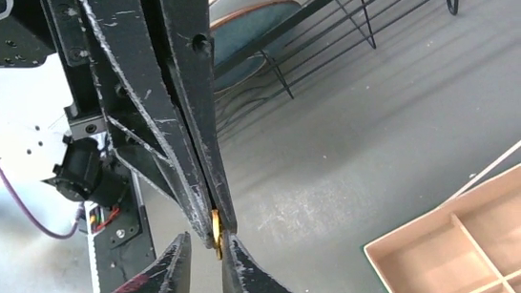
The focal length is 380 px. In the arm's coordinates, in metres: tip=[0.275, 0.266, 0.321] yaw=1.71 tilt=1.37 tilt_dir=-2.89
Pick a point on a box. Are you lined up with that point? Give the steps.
Box: pixel (454, 258)
Spot straight below the gripper: (213, 245)
Error right in the picture ~ 0.105 m
Error up in the picture ~ 0.054 m (as if seen from straight overhead; perspective puts the point's pixel below the landing spot)
Picture right, in the arm's axes = (cos(yaw), sin(yaw)) = (cos(1.71), sin(1.71)) = (-0.139, 0.990)
Picture up, in the arm's axes = (-sin(yaw), cos(yaw)) = (-0.990, -0.139)
Move = error right * picture right + error up * picture up = 0.105 * (-0.139, 0.990) + 0.054 * (-0.990, -0.139) = (-0.068, 0.096) m
Target = tip + move = (0.275, 0.266) + (-0.068, 0.096) = (0.207, 0.362) m
Length of the move = sqrt((-0.068)**2 + 0.096**2) = 0.118 m
Lined up (within 0.02 m)? 0.118 >= 0.02, so no
